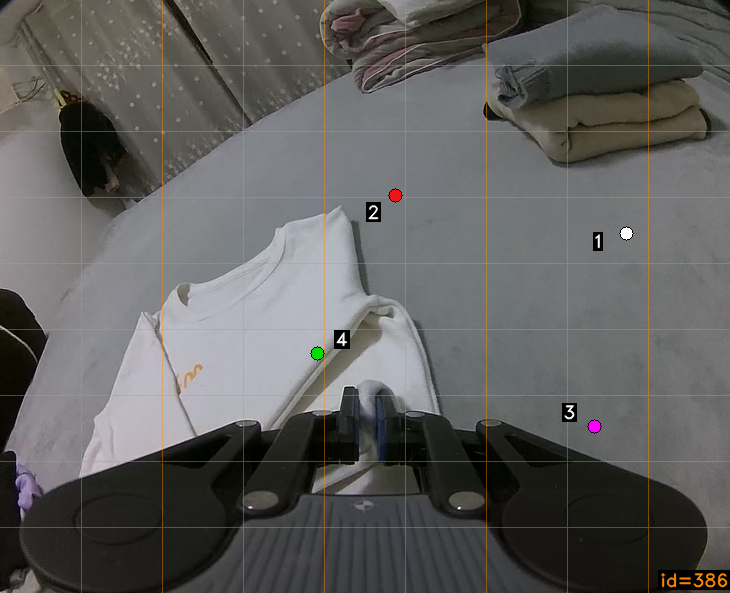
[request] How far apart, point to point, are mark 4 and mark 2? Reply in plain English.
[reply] Mark 4 and mark 2 sit about 183 mm from each other.
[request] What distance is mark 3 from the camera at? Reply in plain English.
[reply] The picture puts mark 3 at a depth of 118 mm.
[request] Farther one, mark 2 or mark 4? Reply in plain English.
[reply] In this photo, of mark 2 and mark 4, the more distant one is mark 2.
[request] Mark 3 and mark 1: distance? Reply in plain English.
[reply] The distance separating mark 3 and mark 1 is roughly 130 mm.
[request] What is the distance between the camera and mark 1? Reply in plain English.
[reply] Along the camera's viewing axis, mark 1 is 175 mm out.
